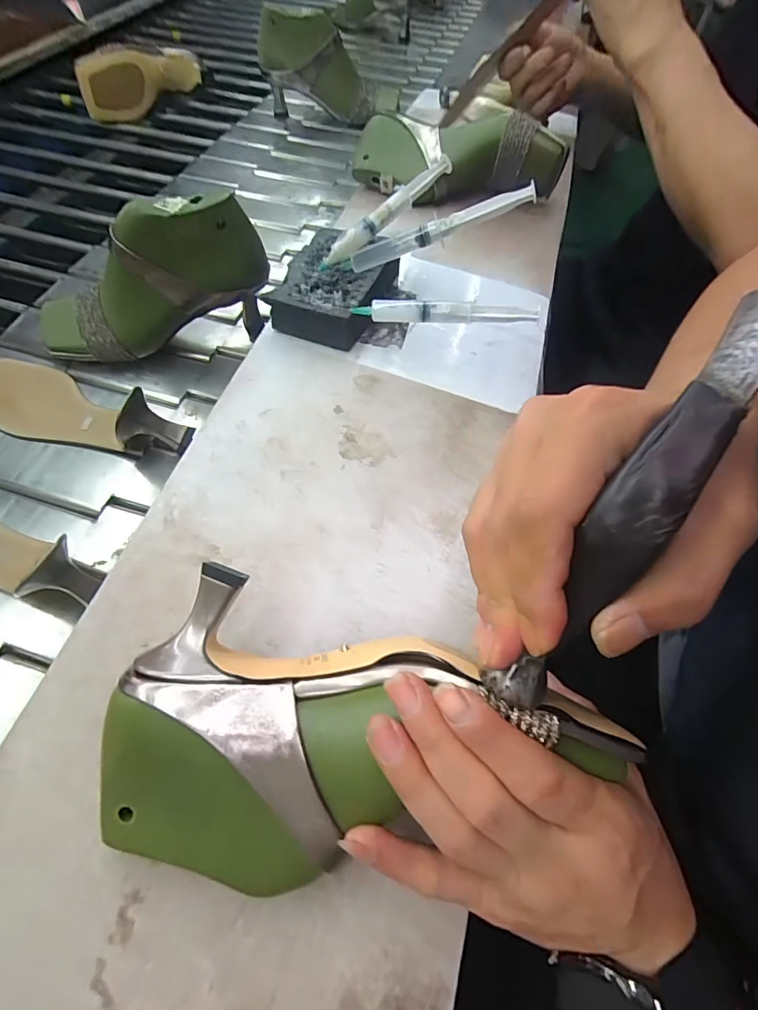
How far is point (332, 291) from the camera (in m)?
0.40
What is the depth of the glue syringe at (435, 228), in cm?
38.0
